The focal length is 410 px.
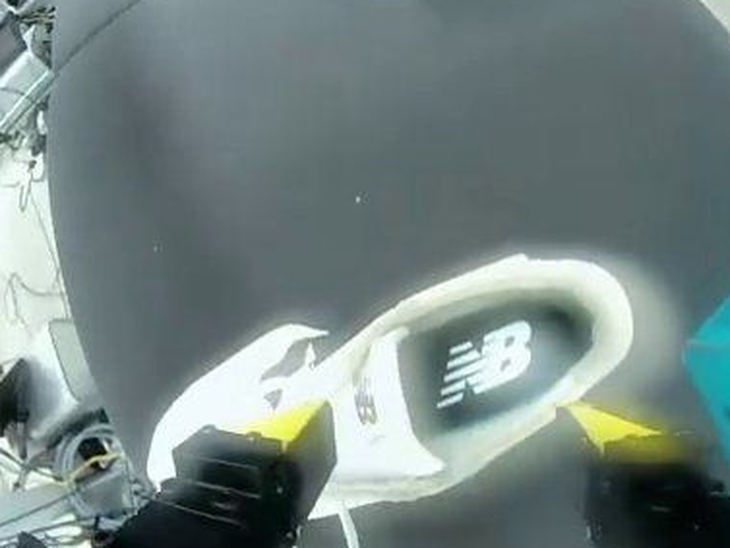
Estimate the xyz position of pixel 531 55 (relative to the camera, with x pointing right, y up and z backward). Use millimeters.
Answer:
(124, 174, -269)

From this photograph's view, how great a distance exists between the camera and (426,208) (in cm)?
26.1

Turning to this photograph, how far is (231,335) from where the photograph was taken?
267 mm

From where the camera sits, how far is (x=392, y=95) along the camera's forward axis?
278 millimetres

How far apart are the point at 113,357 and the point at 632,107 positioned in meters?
0.458

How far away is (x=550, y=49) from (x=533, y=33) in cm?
2.1

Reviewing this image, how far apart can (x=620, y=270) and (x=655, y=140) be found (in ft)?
0.378

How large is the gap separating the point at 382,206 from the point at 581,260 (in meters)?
0.137

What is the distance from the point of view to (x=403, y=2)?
0.959 feet

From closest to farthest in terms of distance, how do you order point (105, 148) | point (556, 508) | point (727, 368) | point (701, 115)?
point (727, 368) → point (556, 508) → point (701, 115) → point (105, 148)

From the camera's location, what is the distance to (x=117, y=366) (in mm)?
278

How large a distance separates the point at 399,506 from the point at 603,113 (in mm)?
318

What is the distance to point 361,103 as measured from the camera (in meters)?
0.280

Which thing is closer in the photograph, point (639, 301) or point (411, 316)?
point (411, 316)

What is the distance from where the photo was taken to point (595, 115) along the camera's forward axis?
25.5cm

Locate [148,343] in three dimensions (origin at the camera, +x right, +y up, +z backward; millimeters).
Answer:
(-166, -53, -276)

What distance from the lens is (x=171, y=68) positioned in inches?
12.42

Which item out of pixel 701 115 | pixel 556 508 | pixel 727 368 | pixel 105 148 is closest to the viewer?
pixel 727 368

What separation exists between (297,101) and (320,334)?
0.170 meters

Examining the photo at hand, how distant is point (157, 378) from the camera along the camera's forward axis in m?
0.272

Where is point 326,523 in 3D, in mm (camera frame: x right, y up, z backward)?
(-34, -167, -239)
